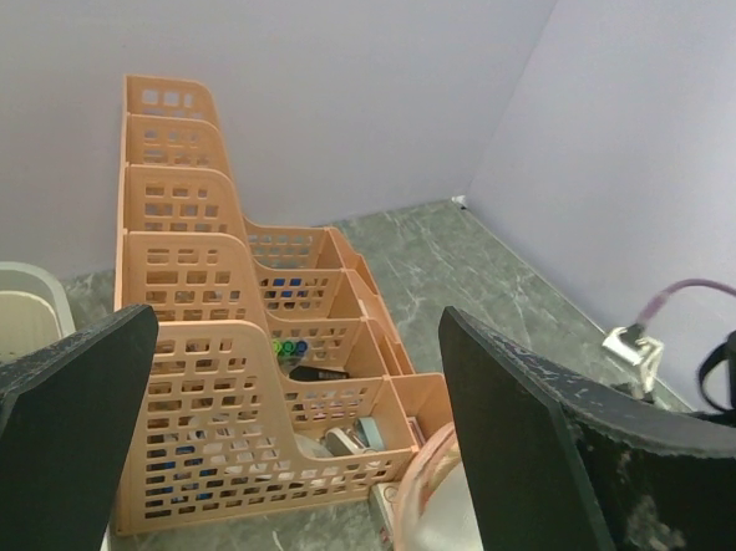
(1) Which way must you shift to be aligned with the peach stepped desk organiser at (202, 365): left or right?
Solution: left
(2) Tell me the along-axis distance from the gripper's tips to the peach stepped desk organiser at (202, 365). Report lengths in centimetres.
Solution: about 8.0 centimetres
